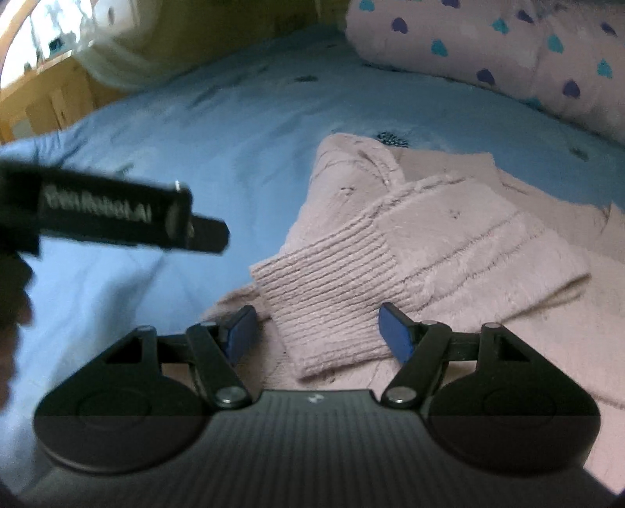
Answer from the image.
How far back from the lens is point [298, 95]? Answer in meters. 0.506 m
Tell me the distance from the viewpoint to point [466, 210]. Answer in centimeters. 16.6 cm
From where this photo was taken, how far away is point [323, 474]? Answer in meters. 0.035 m
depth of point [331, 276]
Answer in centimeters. 15.7 cm
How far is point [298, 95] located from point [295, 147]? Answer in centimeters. 23.7 cm
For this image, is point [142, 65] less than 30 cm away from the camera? No
